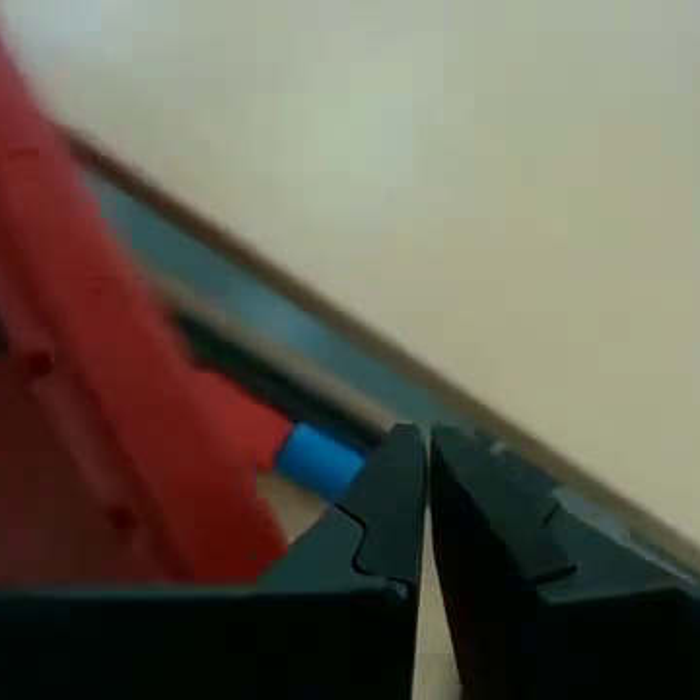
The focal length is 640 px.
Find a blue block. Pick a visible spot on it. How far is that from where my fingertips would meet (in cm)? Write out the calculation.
Where the fingertips would meet: at (430, 454), depth: about 10.9 cm
Blue block: at (319, 454), depth: about 34.7 cm
Forward = object depth - fingertip depth = 34.7 - 10.9 = 23.8 cm
Right of the fingertips: about -3.7 cm
Down from the fingertips: about 4.0 cm
Straight-line distance = sqrt(forward^2 + right^2 + down^2) = sqrt(23.8^2 + (-3.7)^2 + 4.0^2) = 24.4 cm
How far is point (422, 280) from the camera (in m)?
0.39
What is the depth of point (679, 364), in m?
0.42
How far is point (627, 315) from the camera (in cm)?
42.8
